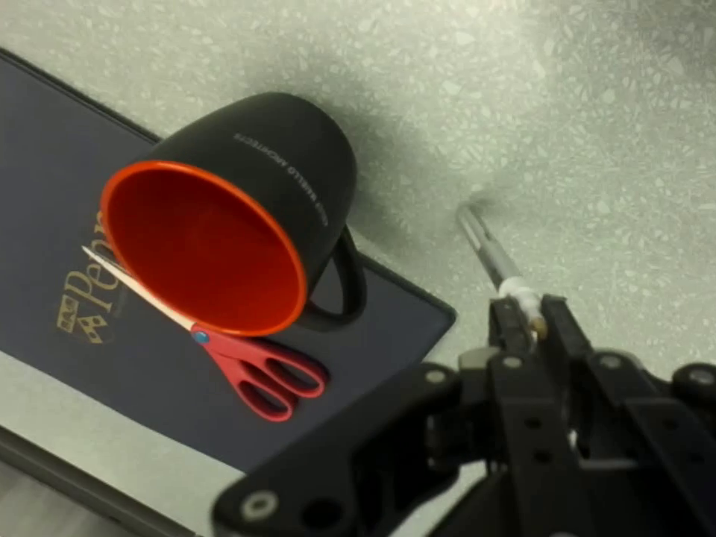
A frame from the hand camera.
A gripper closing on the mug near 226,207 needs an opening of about 10.0 centimetres.
